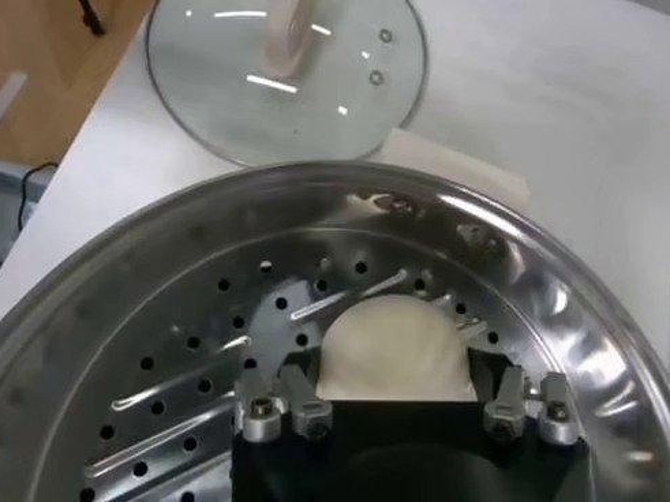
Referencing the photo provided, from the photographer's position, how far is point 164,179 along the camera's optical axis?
0.422 meters

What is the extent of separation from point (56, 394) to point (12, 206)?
97.9 cm

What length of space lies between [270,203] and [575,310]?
149 mm

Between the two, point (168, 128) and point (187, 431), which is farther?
point (168, 128)

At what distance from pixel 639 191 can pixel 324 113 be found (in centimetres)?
34.3

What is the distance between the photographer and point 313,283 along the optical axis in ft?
0.816

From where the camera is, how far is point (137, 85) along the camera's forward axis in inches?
17.57

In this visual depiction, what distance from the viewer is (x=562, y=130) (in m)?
0.472

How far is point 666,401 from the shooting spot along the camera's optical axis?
0.174m

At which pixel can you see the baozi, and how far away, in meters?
(389, 341), 0.221 meters

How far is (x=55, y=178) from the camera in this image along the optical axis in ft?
1.369

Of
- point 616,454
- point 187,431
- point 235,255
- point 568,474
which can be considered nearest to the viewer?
point 568,474

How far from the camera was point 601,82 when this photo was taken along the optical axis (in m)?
0.494

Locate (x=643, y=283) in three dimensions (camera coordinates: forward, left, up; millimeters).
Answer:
(428, -310, -32)

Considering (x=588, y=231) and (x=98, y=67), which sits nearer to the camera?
(x=588, y=231)

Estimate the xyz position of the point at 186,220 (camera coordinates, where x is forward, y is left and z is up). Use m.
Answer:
(0.192, 0.061, 0.013)

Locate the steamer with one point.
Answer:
(165, 319)

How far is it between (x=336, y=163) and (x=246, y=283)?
8.5 centimetres

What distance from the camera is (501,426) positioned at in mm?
144
